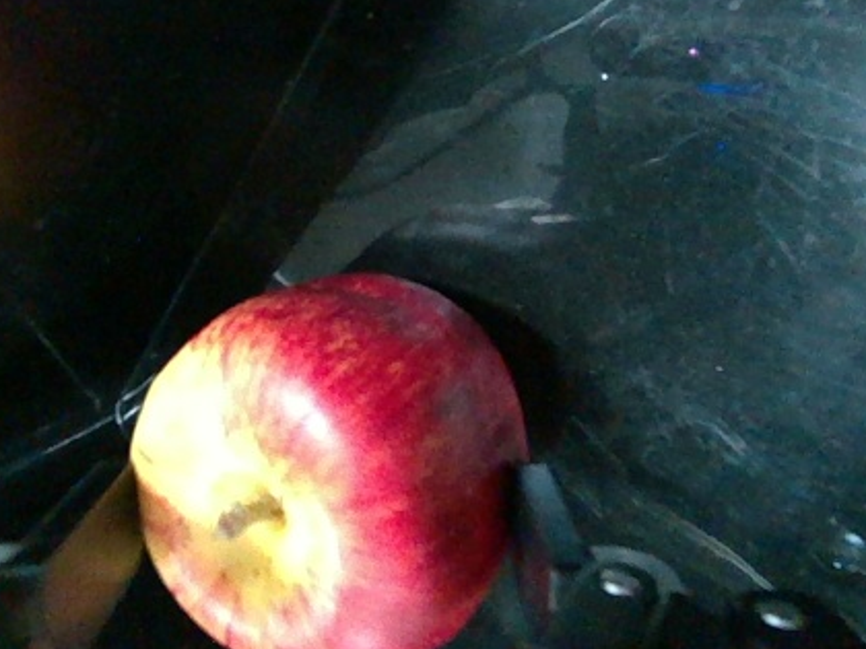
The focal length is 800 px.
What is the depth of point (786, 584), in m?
0.160
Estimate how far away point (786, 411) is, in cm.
15.4
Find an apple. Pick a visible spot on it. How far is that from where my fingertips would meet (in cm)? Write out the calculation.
Where the fingertips would meet: at (323, 518), depth ~ 16.4 cm
Apple: at (326, 464), depth ~ 13.0 cm
Ahead = object depth - fingertip depth = 13.0 - 16.4 = -3.4 cm
Right of the fingertips ~ 0.3 cm
Down from the fingertips ~ -2.2 cm
Straight-line distance = sqrt(ahead**2 + right**2 + down**2) = sqrt((-3.4)**2 + 0.3**2 + (-2.2)**2) = 4.1 cm
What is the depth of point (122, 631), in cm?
18.9
